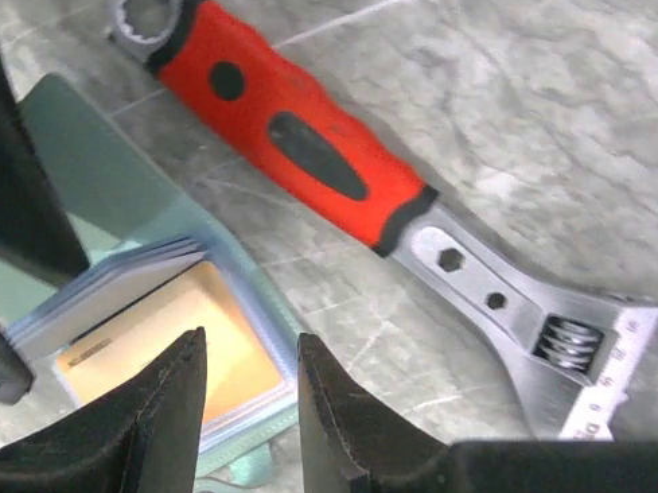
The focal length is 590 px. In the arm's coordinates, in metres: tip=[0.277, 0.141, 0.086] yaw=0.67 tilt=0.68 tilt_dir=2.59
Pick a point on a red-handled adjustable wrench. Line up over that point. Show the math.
Red-handled adjustable wrench: pixel (568, 334)
Where the gripper would land: (312, 274)
Offset right in the image ~ 0.088 m
Offset up in the image ~ -0.013 m
Image right, in the arm's axes = (cos(yaw), sin(yaw)) = (cos(0.67), sin(0.67)) = (0.784, 0.621)
Image up, in the arm's axes = (-sin(yaw), cos(yaw)) = (-0.621, 0.784)
Move = offset right * image right + offset up * image up = 0.088 * (0.784, 0.621) + (-0.013) * (-0.621, 0.784) = (0.077, 0.044) m
New position = tip + move = (0.277, 0.141) + (0.077, 0.044) = (0.354, 0.185) m
Length of the move = sqrt(0.077**2 + 0.044**2) = 0.089 m
Already lined up (within 0.02 m)? 0.089 >= 0.02, so no
